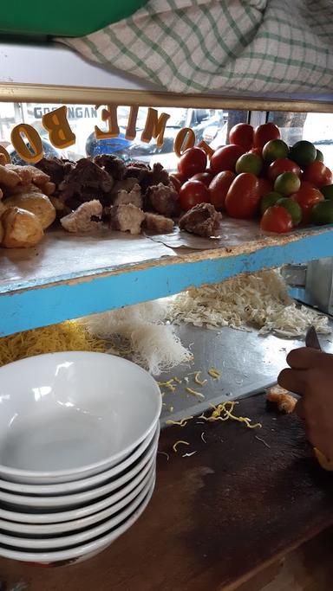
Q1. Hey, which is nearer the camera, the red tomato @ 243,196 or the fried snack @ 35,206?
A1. The fried snack.

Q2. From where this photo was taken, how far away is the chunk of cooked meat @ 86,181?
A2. 82 centimeters.

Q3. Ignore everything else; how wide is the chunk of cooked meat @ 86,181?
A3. 8 centimeters.

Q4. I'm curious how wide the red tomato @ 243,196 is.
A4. 5 centimeters.

